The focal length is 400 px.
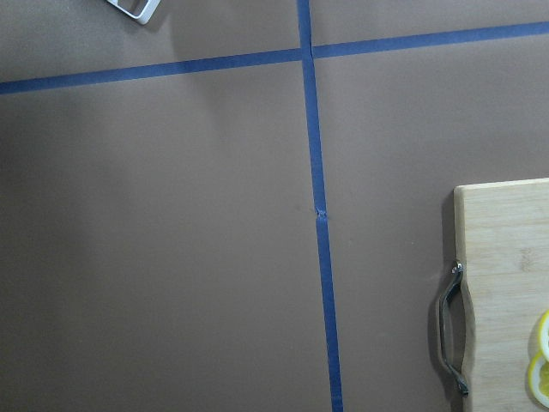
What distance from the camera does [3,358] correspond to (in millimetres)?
367

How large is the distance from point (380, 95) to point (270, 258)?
0.17 metres

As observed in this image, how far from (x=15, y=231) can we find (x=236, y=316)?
0.692 feet

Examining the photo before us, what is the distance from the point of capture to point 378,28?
32.6 cm

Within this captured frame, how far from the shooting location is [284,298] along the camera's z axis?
0.35 metres

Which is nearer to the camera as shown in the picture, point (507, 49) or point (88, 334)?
point (507, 49)

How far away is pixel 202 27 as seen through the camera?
1.089 feet

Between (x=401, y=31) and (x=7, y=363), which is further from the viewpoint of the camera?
(x=7, y=363)

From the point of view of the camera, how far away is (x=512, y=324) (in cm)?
32.8

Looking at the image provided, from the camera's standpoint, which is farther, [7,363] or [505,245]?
[7,363]

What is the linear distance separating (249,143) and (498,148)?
0.681 ft

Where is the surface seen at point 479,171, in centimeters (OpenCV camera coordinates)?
(17.0, -3.1, 33.2)

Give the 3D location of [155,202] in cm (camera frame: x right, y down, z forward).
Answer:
(-10.4, -0.5, 34.8)

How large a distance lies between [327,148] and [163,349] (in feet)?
0.76

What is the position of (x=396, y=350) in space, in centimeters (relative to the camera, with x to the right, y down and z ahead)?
(10.7, 12.5, 35.0)

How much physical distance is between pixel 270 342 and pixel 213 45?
26.0cm

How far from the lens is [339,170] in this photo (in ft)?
1.11

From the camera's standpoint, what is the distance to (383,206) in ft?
1.11

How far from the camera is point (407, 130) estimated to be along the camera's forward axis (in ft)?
1.09

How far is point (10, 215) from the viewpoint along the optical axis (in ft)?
1.16

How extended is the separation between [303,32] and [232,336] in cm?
26.8
